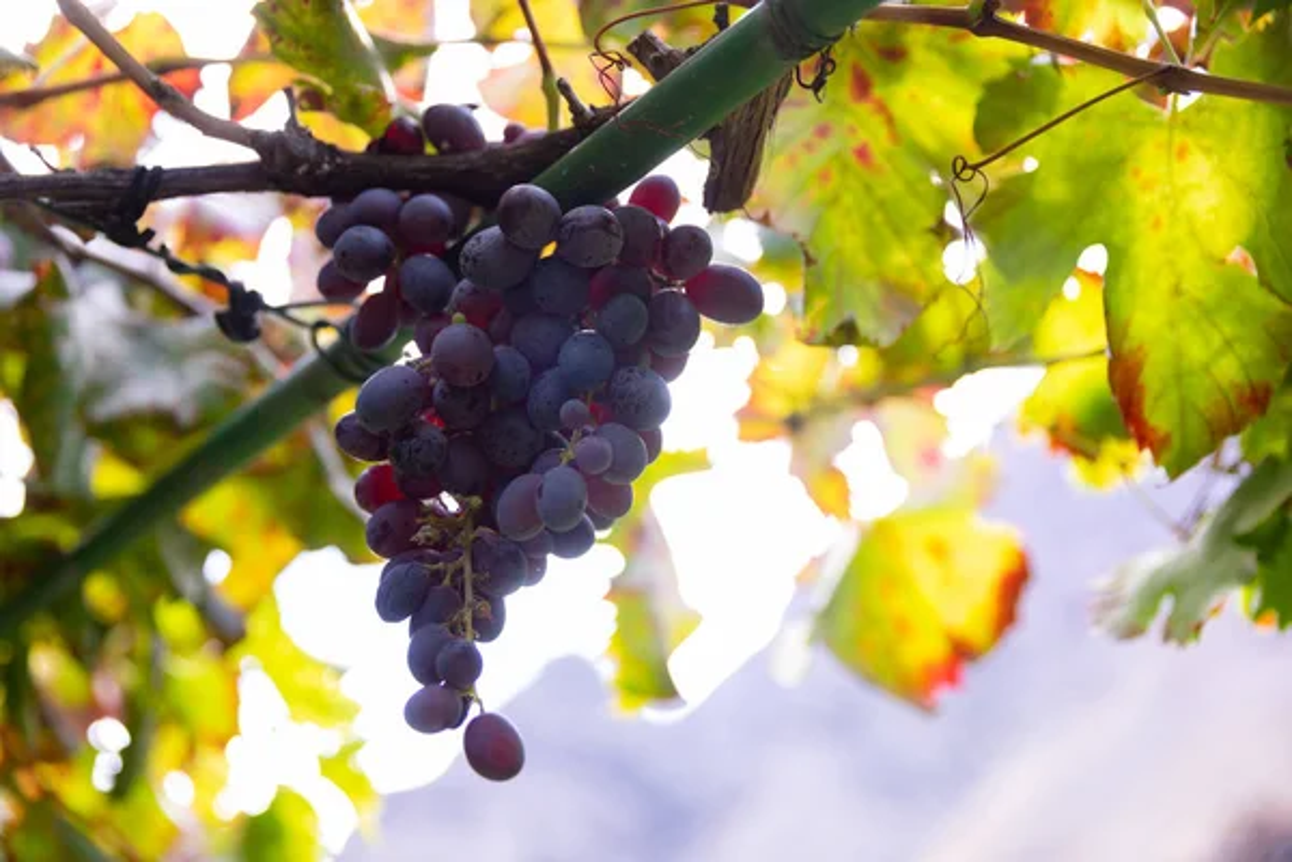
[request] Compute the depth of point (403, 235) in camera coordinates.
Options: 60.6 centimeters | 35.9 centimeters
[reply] 60.6 centimeters
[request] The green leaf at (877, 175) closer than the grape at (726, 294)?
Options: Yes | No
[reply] No
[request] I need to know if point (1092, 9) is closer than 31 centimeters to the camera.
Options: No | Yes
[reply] No
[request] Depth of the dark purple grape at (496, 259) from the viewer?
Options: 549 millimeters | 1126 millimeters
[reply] 549 millimeters
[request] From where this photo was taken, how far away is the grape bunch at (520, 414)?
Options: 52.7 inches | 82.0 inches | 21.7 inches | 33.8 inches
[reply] 21.7 inches
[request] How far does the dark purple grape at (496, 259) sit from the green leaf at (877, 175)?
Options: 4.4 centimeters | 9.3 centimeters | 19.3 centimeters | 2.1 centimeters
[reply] 19.3 centimeters
